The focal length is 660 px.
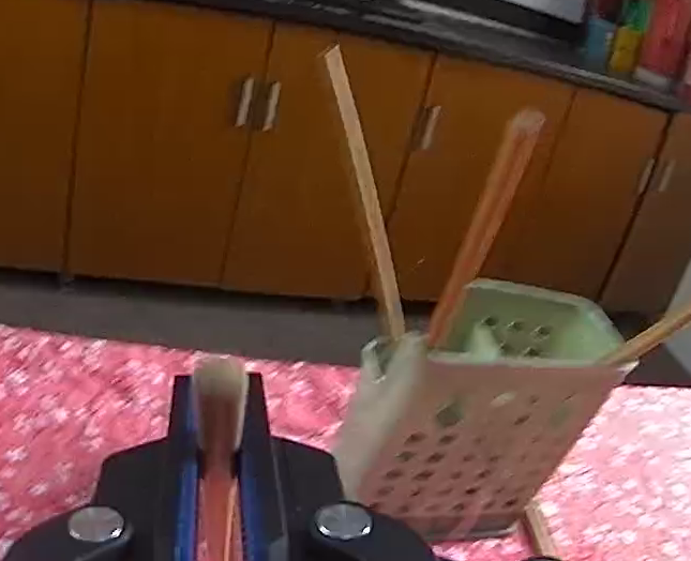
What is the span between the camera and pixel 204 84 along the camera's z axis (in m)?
1.327

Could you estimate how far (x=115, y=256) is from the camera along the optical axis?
149.8cm

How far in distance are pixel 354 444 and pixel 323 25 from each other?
1174 mm

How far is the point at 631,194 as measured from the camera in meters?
1.820

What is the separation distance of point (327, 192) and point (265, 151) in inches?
7.45

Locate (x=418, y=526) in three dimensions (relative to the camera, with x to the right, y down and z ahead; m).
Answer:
(0.047, 0.143, 0.367)

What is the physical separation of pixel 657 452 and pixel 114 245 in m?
1.283

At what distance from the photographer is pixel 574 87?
5.202 feet

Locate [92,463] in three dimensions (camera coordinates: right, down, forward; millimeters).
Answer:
(-142, 108, 350)

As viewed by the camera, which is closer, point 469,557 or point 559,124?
point 469,557

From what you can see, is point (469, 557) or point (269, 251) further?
point (269, 251)

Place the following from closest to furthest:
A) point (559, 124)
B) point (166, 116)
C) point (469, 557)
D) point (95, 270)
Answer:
point (469, 557) → point (166, 116) → point (95, 270) → point (559, 124)

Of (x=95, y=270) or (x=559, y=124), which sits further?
(x=559, y=124)

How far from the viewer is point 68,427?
0.366m

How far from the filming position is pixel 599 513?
43.7cm

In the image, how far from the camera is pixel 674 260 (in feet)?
6.665

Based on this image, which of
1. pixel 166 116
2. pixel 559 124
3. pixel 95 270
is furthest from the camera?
pixel 559 124

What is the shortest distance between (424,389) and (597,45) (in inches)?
80.11

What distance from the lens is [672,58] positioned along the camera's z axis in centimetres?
183.7

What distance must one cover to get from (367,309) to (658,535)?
1.414 meters

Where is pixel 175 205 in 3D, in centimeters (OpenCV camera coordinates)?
(-38.7, -17.2, 146.4)

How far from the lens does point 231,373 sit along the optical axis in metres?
0.100

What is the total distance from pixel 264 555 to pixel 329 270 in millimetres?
1618
